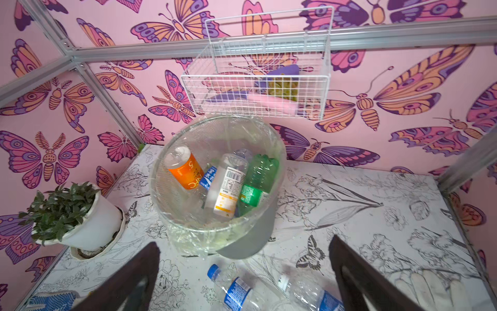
### Is the orange-labelled bottle at (184, 171) sitting left or right of the fingertips? Reply in plain English.
The answer is left.

### how far do the fingers have to go forward to get to the white-and-yellow label at (228, 185)
Give it in centimetres. Reply in plain English.
20.3 cm in the pointing direction.

### Is the green bottle at (258, 180) less than 32 cm from where the fingers end? True or false?
True

### Which way is the white-and-yellow label at (228, 185) from the gripper, left or right? Reply in plain English.
It's left for the white-and-yellow label at (228, 185).

### What is the forward (approach-axis) distance from the jaw tips to the orange-labelled bottle at (184, 171)? Give it in centimetres. Reply in plain English.
I'd say 24.3 cm.

